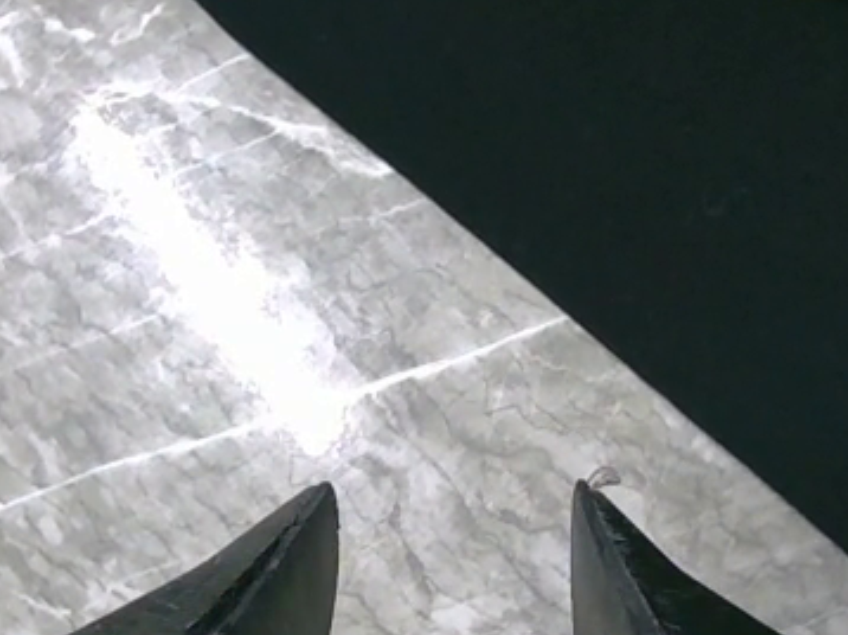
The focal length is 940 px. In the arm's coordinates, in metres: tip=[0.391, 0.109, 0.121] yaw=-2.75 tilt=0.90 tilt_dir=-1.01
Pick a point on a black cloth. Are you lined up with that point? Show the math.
Black cloth: pixel (839, 122)
Going straight down, the gripper lands at: (549, 466)
Error right in the image ≈ 0.075 m
Error up in the image ≈ 0.089 m
Image right, in the arm's axes = (cos(yaw), sin(yaw)) = (cos(-2.75), sin(-2.75)) = (-0.924, -0.382)
Image up, in the arm's axes = (-sin(yaw), cos(yaw)) = (0.382, -0.924)
Move = error right · image right + error up · image up = 0.075 · (-0.924, -0.382) + 0.089 · (0.382, -0.924) = (-0.035, -0.111) m
Goal = tip + move = (0.391, 0.109) + (-0.035, -0.111) = (0.356, -0.002) m
Length of the move = √((-0.035)² + (-0.111)²) = 0.116 m
Lined up (within 0.02 m)? 0.116 ≥ 0.02, so no
